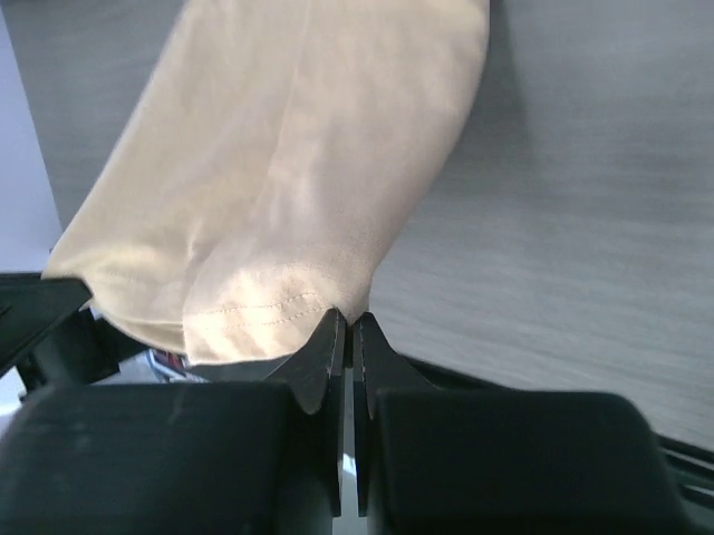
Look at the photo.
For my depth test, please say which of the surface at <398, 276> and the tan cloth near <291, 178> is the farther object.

surface at <398, 276>

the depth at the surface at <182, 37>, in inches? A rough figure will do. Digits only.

11

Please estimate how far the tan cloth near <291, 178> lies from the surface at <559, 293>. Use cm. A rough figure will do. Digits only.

16

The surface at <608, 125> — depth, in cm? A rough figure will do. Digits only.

21

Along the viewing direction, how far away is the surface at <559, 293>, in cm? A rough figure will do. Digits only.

25

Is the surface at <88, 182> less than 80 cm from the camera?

yep

